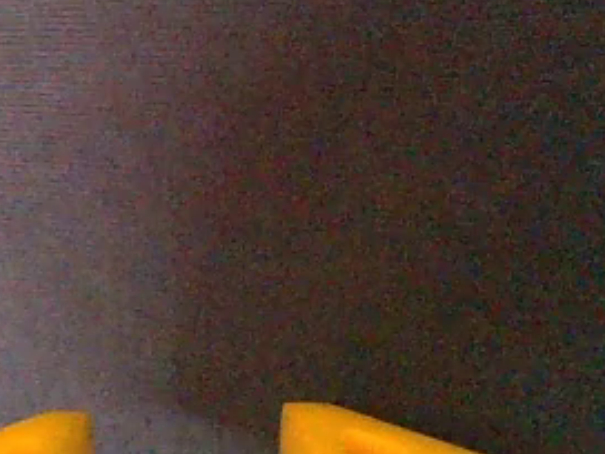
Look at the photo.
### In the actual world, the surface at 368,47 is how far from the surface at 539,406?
41 mm

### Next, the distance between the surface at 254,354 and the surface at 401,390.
17 mm

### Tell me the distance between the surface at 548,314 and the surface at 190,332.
40 mm

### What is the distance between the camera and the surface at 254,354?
105 mm

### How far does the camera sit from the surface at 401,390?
101 mm

